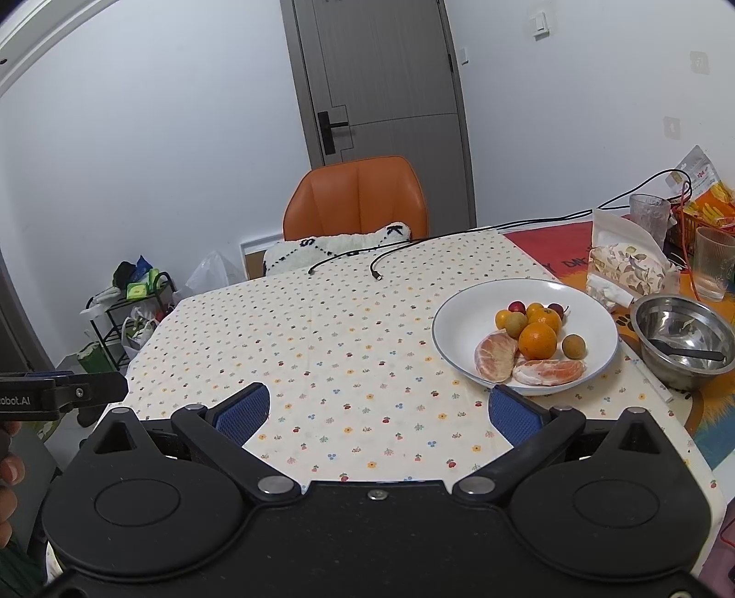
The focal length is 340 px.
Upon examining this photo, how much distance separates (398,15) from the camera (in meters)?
1.382

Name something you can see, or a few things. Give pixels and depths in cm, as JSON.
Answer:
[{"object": "table", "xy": [322, 349], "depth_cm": 43.6}, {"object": "chair", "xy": [359, 198], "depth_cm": 108.7}]

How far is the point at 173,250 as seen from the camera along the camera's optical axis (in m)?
1.776

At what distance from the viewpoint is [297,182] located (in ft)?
5.756

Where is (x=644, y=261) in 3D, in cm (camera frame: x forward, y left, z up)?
(36.5, -36.6, 5.8)

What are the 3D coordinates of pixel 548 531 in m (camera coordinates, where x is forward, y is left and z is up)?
(0.040, -0.027, -0.036)

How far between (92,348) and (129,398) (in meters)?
2.035

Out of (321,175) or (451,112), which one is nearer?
(321,175)

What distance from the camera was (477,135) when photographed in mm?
1635

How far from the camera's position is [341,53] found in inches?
57.15

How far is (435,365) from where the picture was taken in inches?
14.61

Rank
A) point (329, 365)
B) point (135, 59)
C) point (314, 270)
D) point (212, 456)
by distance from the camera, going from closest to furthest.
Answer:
point (212, 456) → point (329, 365) → point (314, 270) → point (135, 59)

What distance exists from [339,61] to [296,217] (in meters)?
1.070

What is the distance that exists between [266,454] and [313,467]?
5.3 centimetres

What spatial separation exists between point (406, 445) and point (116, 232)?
220.9 cm

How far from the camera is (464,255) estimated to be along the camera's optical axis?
0.620m

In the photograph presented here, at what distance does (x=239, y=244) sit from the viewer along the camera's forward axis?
1.843 metres

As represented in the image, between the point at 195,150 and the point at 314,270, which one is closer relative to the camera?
the point at 314,270
